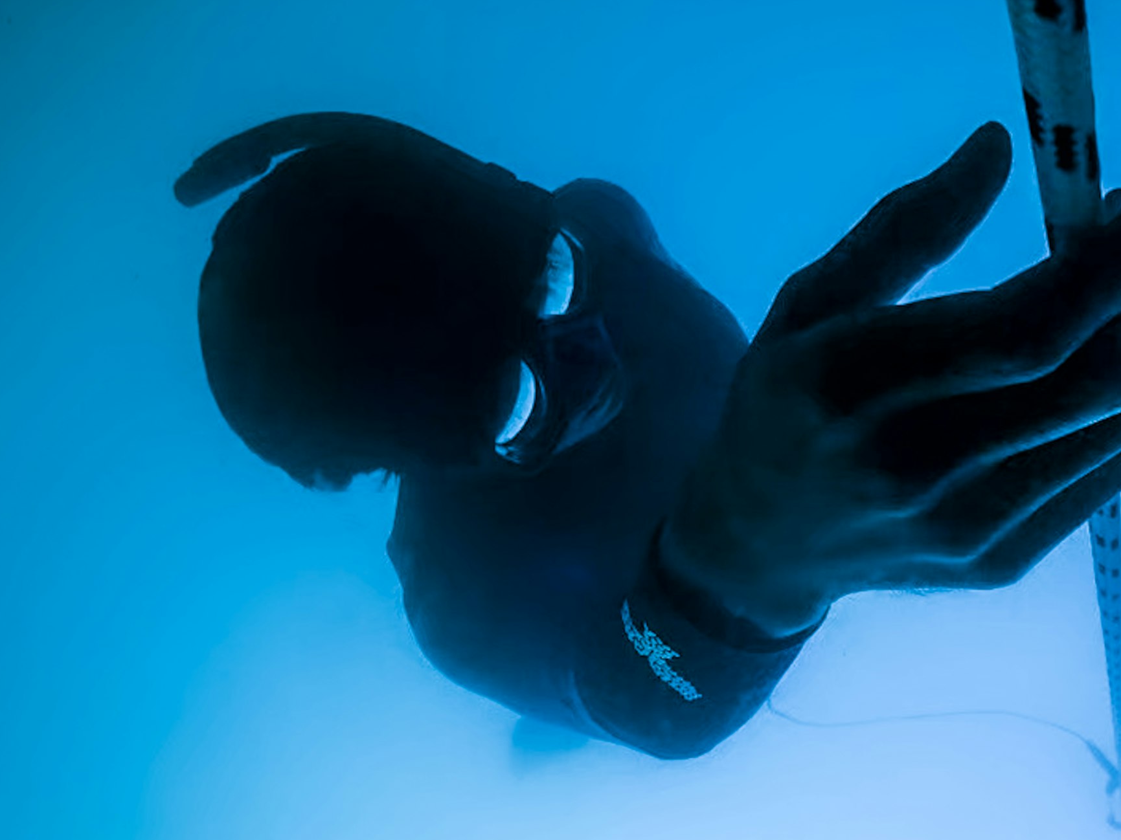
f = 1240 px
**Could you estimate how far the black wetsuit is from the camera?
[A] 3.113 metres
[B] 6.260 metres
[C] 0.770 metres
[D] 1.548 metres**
C

